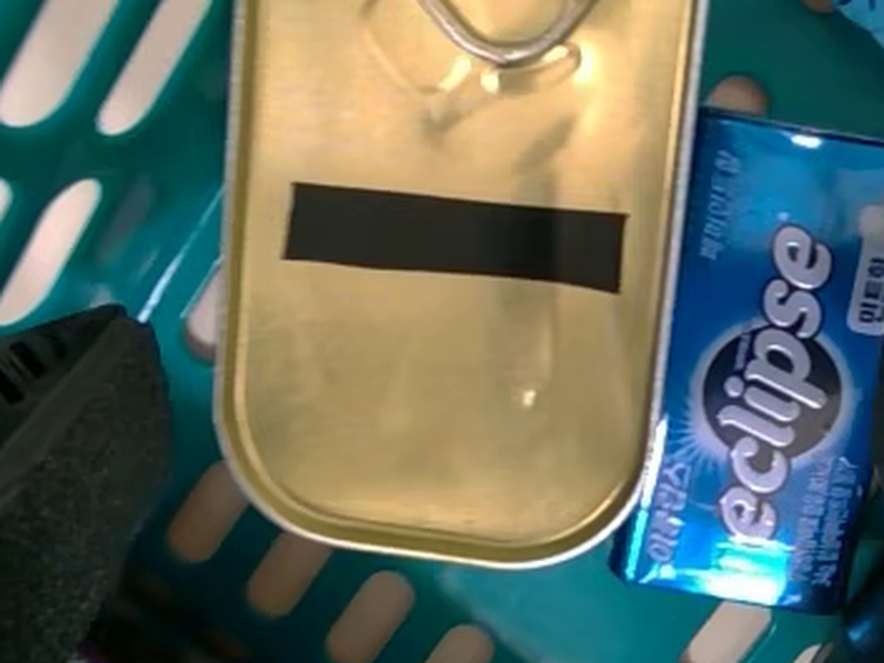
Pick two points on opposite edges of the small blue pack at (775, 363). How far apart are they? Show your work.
Real size ~ 7.4 cm
Edge pixels: (728, 599), (822, 133)
Apparent size = sqrt((822 - 728)**2 + (599 - 133)**2) = 475 px
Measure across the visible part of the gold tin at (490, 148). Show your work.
Real size ~ 5.6 cm
Edge pixels: (234, 124), (685, 167)
Apparent size = sqrt((685 - 234)**2 + (167 - 124)**2) = 453 px
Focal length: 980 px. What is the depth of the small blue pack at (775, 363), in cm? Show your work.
Depth = focal length * real size / apparent size = 980 * 7.4 / 475 = 15.3 cm
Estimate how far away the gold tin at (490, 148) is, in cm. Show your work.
Depth = focal length * real size / apparent size = 980 * 5.6 / 453 = 12.1 cm
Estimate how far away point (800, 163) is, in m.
0.14
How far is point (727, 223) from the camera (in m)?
0.14
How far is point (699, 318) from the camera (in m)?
0.15
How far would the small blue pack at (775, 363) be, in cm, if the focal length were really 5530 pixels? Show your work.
Depth = focal length * real size / apparent size = 5530 * 7.4 / 475 = 86.2 cm
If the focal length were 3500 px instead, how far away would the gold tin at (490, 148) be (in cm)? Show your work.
Depth = focal length * real size / apparent size = 3500 * 5.6 / 453 = 43.3 cm
